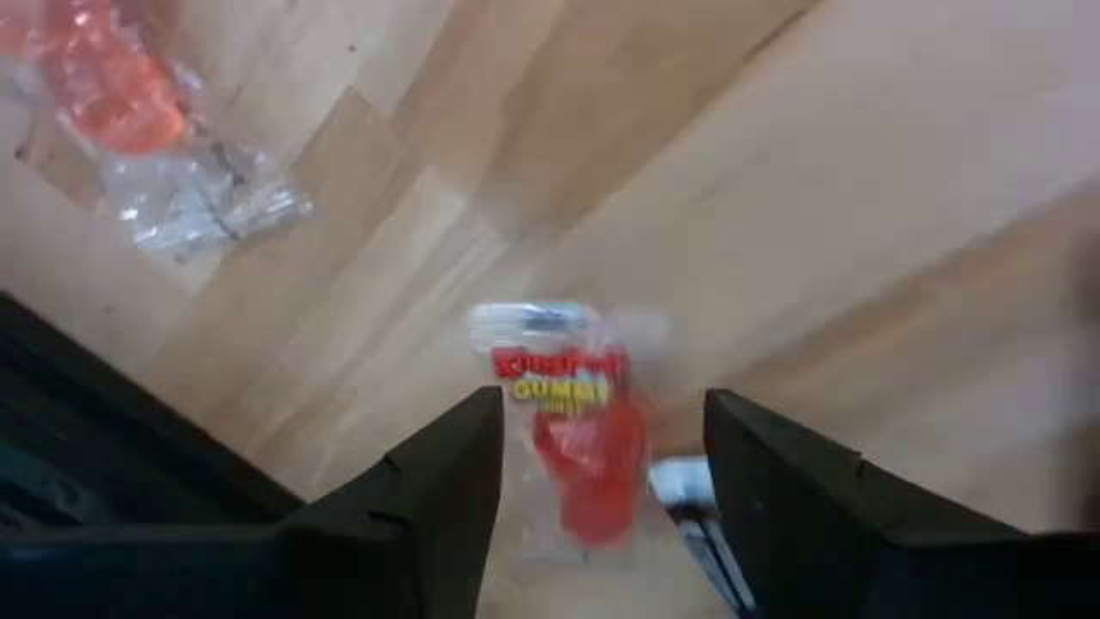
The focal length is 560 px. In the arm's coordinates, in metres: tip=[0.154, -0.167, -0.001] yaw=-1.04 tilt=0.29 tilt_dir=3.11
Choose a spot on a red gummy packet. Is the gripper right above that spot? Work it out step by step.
Red gummy packet: at (576, 437)
Going straight down, the gripper lands at: (608, 392)
Gap right in the image ≈ -0.006 m
Gap up in the image ≈ -0.012 m
Image right, in the arm's axes = (cos(yaw), sin(yaw)) = (cos(-1.04), sin(-1.04)) = (0.506, -0.862)
Image up, in the arm's axes = (-sin(yaw), cos(yaw)) = (0.862, 0.506)
Move = gap right × image right + gap up × image up = -0.006 × (0.506, -0.862) + (-0.012) × (0.862, 0.506) = (-0.013, -0.001) m
Goal = tip + move = (0.154, -0.167) + (-0.013, -0.001) = (0.141, -0.168) m
Length of the move = √((-0.013)² + (-0.001)²) = 0.013 m
Lined up (within 0.02 m)? 0.013 < 0.02, so yes
